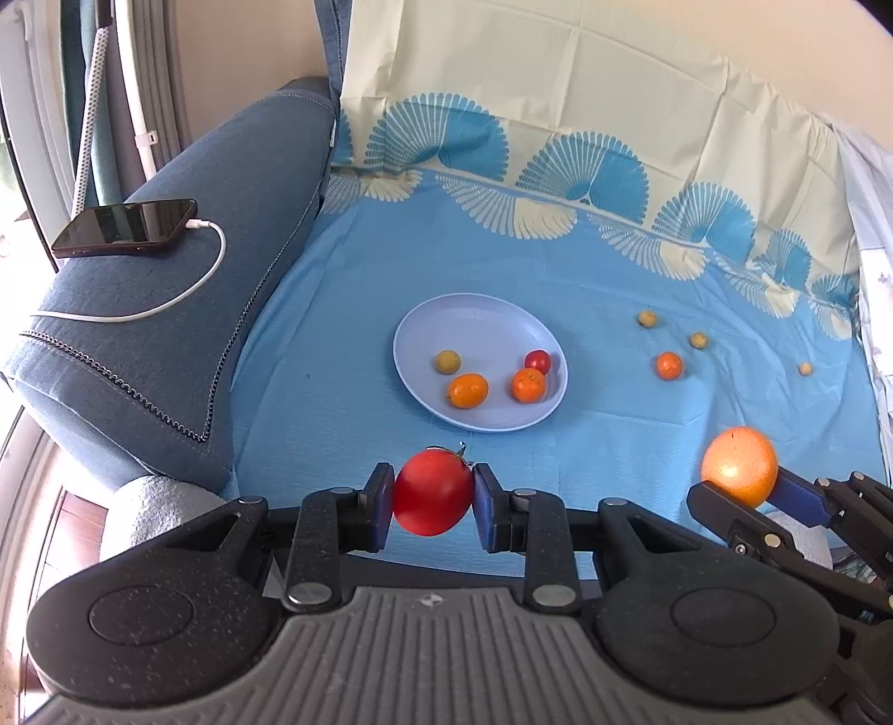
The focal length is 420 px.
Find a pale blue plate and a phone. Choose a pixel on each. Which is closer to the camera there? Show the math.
Pale blue plate: pixel (480, 329), depth ≈ 49.7 cm
Phone: pixel (126, 226), depth ≈ 29.1 cm
Comparison: 29.1 < 49.7
Closer: phone
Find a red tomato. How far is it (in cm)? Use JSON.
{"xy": [433, 492], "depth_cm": 13.3}
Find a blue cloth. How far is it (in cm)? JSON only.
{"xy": [346, 313], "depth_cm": 49.1}
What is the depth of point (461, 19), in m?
0.509
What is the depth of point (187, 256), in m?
0.311
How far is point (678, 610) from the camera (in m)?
0.050
